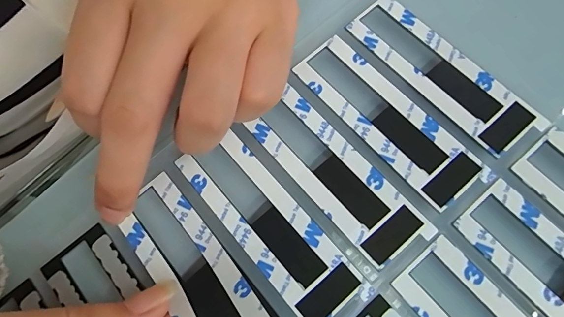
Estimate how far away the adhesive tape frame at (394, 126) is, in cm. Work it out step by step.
Endpoints: (316, 52), (462, 189)
Actual size ≈ 8.4 cm
Size in the image = √((462 − 316)² + (189 − 52)²) = 200 px
Focal length ≈ 380 px
Depth = focal length × actual size / size in the image = 380 × 8.4 / 200 = 16.0 cm
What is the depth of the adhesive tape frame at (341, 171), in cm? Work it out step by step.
Endpoints: (269, 112), (405, 247)
Actual size ≈ 7.7 cm
Size in the image = √((405 − 269)² + (247 − 112)²) = 192 px
Depth = focal length × actual size / size in the image = 380 × 7.7 / 192 = 15.2 cm
